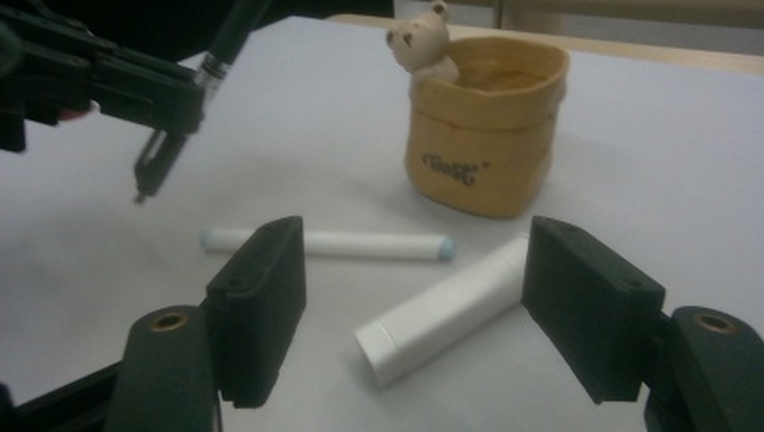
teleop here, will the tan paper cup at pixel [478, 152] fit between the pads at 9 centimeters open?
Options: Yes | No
Yes
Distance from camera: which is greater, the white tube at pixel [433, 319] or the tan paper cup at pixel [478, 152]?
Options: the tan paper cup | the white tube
the tan paper cup
